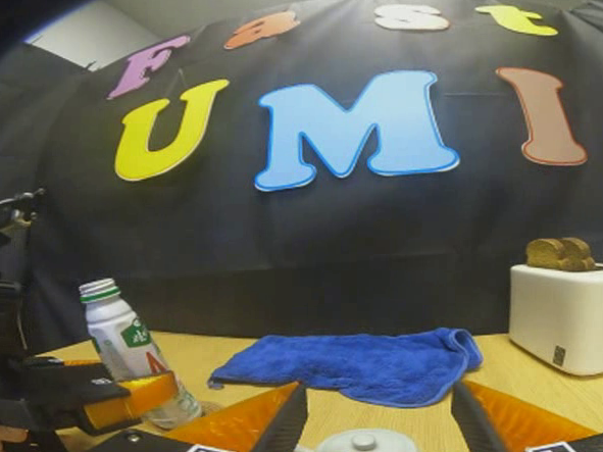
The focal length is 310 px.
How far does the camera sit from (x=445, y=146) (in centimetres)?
45.1

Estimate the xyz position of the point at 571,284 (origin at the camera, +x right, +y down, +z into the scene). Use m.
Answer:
(0.292, 0.055, 0.233)

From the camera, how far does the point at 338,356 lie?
0.375 m

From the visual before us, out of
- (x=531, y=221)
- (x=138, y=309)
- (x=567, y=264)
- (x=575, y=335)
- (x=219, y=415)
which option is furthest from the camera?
(x=138, y=309)

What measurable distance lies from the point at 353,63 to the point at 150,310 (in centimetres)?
74.1

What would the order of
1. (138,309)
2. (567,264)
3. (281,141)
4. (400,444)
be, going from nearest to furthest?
(400,444) < (567,264) < (281,141) < (138,309)

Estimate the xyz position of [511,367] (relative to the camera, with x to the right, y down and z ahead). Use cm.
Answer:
(26.8, 19.7, 28.7)

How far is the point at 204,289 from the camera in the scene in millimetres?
581

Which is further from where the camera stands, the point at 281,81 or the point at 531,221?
the point at 281,81

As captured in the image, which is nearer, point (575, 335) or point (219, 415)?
point (219, 415)

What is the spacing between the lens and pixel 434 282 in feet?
1.472

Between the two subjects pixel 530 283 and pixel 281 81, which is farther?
pixel 281 81

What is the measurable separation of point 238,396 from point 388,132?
1.626ft

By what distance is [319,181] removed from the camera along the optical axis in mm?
506

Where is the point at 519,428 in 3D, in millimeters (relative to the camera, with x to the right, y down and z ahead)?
(74, 77, 63)

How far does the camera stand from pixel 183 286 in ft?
1.973

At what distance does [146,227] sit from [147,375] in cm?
50.8

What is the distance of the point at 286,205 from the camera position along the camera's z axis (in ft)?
1.713

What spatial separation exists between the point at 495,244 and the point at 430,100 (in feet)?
0.998

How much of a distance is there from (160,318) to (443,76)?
2.704 ft

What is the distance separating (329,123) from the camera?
1.659 feet

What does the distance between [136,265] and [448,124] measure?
2.403 feet

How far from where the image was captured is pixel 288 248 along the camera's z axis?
20.49 inches
